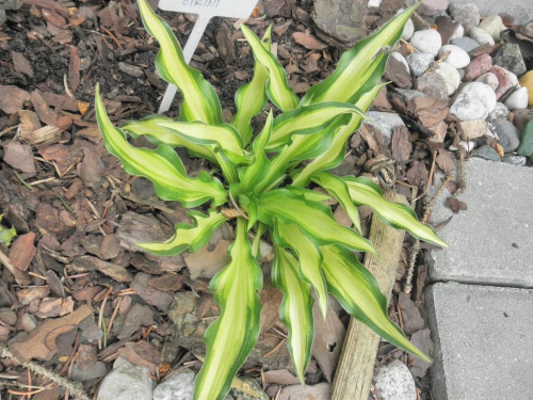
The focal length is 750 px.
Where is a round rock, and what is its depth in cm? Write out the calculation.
Location: (473, 101)
Opposite edges: (452, 113), (494, 92)
Size in pixels = √((494 − 452)² + (113 − 92)²) = 47 px
Real size ≈ 5.3 cm
Distance = focal length × real size ÷ size in pixels = 750 × 5.3 ÷ 47 = 84.6 cm
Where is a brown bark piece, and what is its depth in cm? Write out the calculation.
Location: (47, 336)
Opposite edges: (16, 356), (91, 308)
Size in pixels = √((91 − 16)² + (356 − 308)²) = 89 px
Real size ≈ 7.3 cm
Distance = focal length × real size ÷ size in pixels = 750 × 7.3 ÷ 89 = 61.5 cm
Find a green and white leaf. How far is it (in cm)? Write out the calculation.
Location: (294, 309)
Opposite edges: (284, 249), (304, 384)
Size in pixels = √((304 − 284)² + (384 − 249)²) = 136 px
Real size ≈ 11.2 cm
Distance = focal length × real size ÷ size in pixels = 750 × 11.2 ÷ 136 = 61.8 cm
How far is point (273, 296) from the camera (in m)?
0.657
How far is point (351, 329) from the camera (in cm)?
67.1
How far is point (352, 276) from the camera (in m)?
0.632
